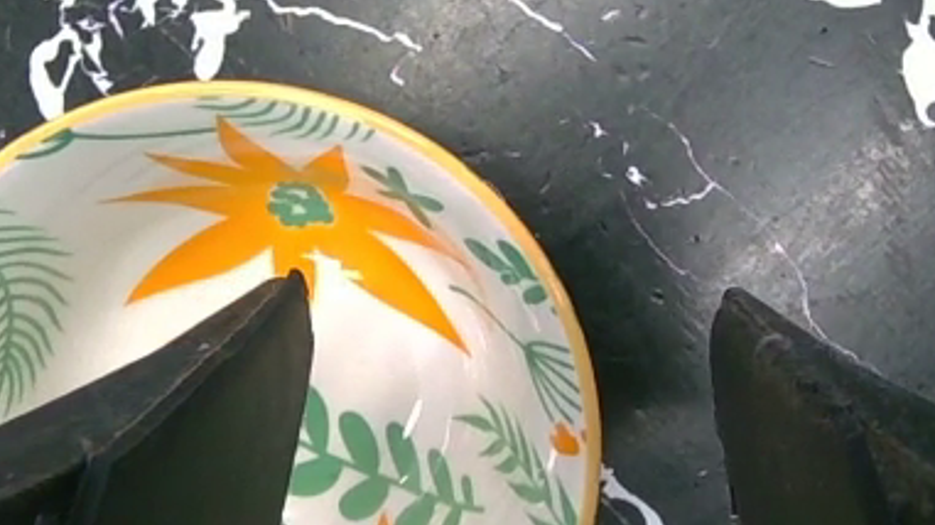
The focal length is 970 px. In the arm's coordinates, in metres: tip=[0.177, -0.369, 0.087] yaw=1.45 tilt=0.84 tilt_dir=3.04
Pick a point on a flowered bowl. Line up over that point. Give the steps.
Flowered bowl: at (440, 513)
Spot straight below the gripper: (507, 302)
Offset right in the image ≈ -0.014 m
Offset up in the image ≈ -0.047 m
Image right, in the arm's axes = (cos(yaw), sin(yaw)) = (cos(1.45), sin(1.45)) = (0.121, 0.993)
Image up, in the arm's axes = (-sin(yaw), cos(yaw)) = (-0.993, 0.121)
Move = offset right × image right + offset up × image up = -0.014 × (0.121, 0.993) + (-0.047) × (-0.993, 0.121) = (0.045, -0.020) m
New position = tip + move = (0.177, -0.369) + (0.045, -0.020) = (0.222, -0.389) m
Distance to move = √(0.045² + (-0.020)²) = 0.049 m
Already lined up (within 0.02 m)? 0.049 ≥ 0.02, so no
